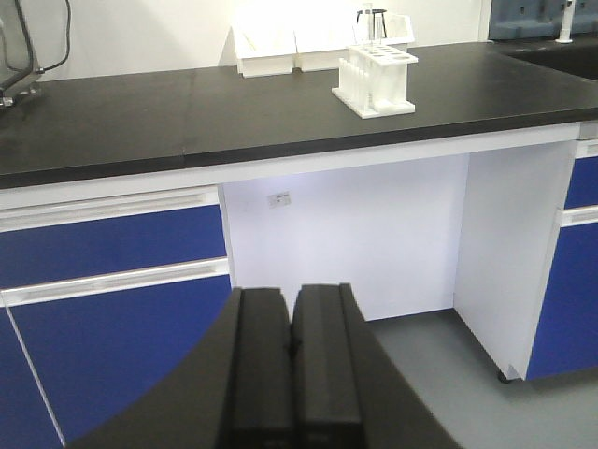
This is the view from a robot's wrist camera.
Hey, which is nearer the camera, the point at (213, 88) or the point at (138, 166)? the point at (138, 166)
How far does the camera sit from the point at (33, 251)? 30.8 inches
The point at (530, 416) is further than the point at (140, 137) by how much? 11.6 inches
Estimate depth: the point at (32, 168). 28.3 inches
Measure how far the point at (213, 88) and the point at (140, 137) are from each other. 14.2 inches
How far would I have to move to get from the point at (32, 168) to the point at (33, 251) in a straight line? 6.0 inches
